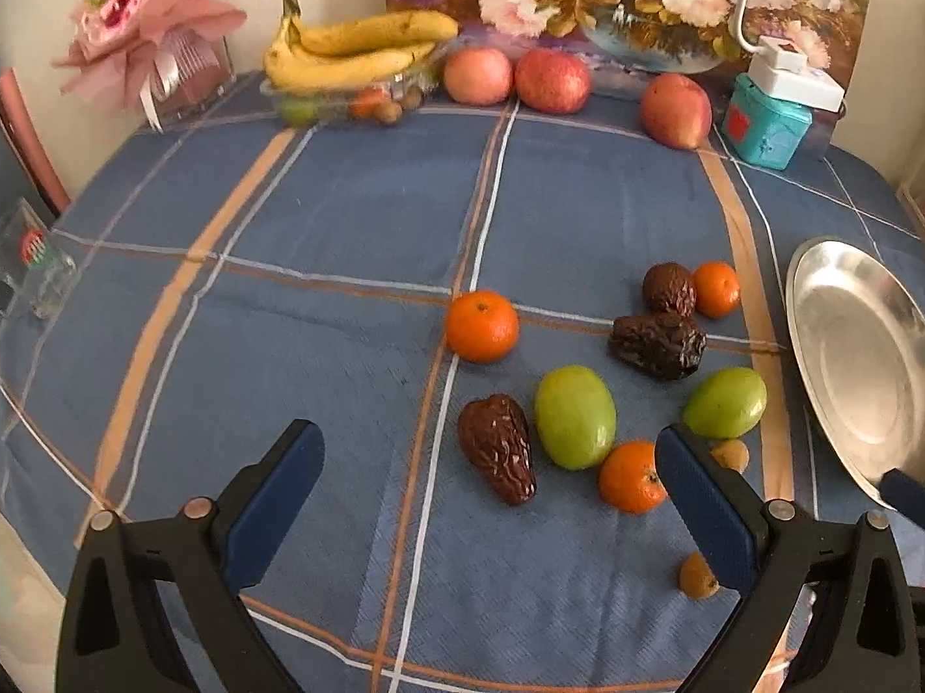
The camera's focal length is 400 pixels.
Input: The smooth orange located at (481, 327) — how wide is it in reality in inches?
Output: 1.5
Input: Say which is more distant from the camera: the smooth orange located at (481, 327) or the oval green fruit located at (575, 412).
Output: smooth orange
Input: Width across the dark wrinkled fruit located at (492, 427), please. In inches, please.
Output: 1.2
Input: What's the actual width across the oval green fruit located at (575, 412) in inches?
Output: 1.4
